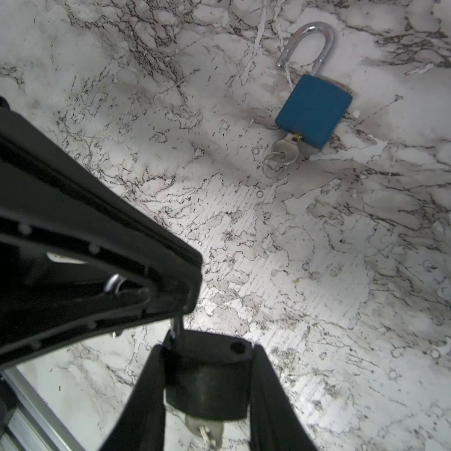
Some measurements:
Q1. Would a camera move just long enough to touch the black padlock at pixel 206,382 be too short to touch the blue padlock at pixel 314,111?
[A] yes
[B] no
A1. A

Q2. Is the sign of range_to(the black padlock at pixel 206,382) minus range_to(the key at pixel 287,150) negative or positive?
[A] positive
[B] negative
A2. B

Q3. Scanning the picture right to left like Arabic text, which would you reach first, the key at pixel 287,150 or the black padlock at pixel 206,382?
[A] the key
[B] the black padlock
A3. A

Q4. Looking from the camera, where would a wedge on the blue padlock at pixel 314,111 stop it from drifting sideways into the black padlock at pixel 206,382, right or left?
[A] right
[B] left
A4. B

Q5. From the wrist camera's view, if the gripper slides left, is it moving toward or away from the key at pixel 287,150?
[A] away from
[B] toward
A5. A

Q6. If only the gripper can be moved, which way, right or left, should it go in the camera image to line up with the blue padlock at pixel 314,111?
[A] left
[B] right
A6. B

